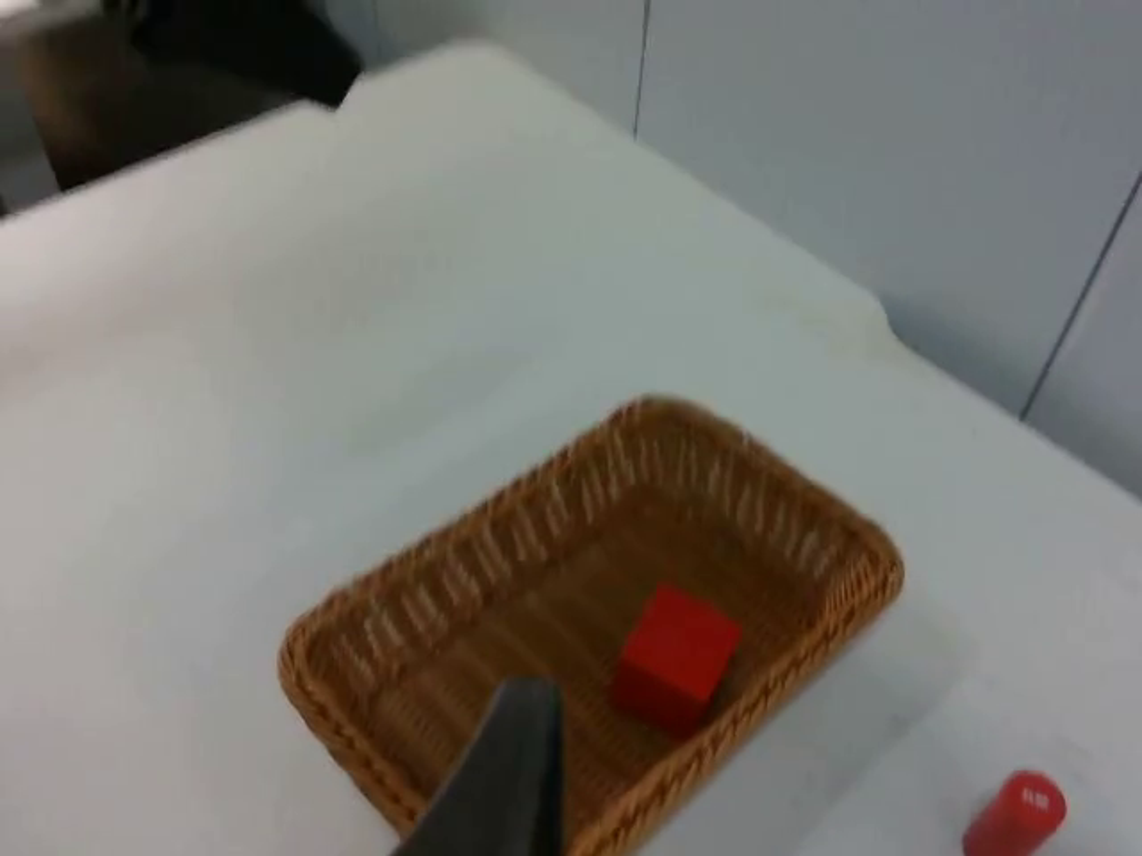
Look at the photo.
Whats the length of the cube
0.071 m
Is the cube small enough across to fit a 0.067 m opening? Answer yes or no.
Yes
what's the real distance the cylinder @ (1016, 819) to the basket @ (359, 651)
0.327 m
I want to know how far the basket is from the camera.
0.568 m
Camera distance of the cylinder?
0.503 m
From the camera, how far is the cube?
0.539 m
